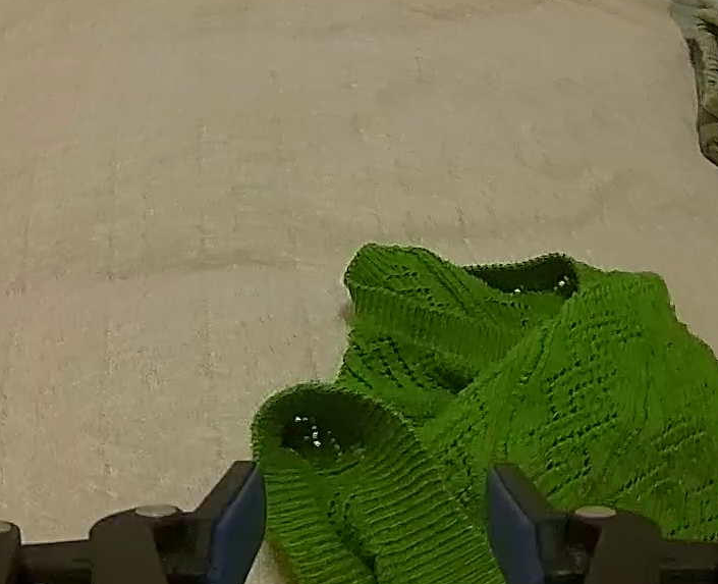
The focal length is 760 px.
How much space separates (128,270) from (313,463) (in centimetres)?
20.8

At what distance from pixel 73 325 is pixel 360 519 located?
0.790 feet

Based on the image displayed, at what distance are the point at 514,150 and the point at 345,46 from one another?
195 mm

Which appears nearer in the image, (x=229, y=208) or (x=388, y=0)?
(x=229, y=208)

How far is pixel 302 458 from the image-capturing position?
432 mm

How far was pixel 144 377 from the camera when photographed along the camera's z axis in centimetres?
48.2

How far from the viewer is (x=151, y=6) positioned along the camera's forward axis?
2.314 ft

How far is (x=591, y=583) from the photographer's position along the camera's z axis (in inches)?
3.27

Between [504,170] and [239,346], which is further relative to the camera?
[504,170]

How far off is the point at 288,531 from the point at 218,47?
466 mm

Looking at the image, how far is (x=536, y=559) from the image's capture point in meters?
0.10

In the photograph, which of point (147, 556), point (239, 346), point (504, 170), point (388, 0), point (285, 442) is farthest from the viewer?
point (388, 0)

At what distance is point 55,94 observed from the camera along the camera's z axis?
621mm

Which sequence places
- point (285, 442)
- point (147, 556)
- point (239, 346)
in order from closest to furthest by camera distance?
point (147, 556), point (285, 442), point (239, 346)

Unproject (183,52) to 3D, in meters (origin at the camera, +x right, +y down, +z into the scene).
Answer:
(-0.166, -0.226, 0.672)

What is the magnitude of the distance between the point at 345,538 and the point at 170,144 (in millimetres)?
358

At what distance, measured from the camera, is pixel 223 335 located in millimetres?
510

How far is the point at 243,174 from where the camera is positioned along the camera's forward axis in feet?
1.96

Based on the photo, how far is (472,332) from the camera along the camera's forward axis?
0.50 metres

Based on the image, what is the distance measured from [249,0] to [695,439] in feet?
1.93

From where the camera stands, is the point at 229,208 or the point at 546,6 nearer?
the point at 229,208

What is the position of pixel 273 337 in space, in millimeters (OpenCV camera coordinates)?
(-59, 31, 514)

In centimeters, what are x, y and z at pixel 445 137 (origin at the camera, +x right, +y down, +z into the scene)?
(7.6, -13.8, 65.4)
